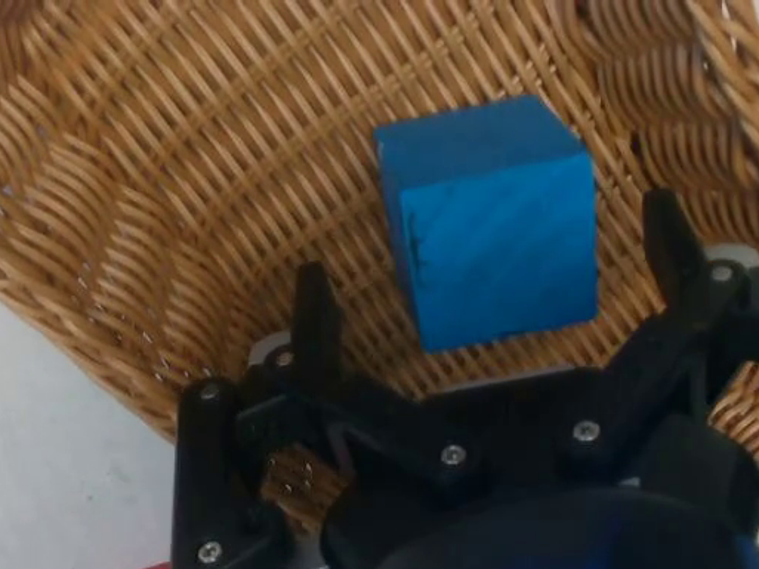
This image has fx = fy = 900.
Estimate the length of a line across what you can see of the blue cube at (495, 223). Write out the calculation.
Actual size ≈ 6.7 cm
Endpoints: (472, 108), (518, 334)
Apparent size = √((518 - 472)² + (334 - 108)²) = 231 px
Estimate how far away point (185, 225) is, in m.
0.280
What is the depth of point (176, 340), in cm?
26.3
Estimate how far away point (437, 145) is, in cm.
24.1
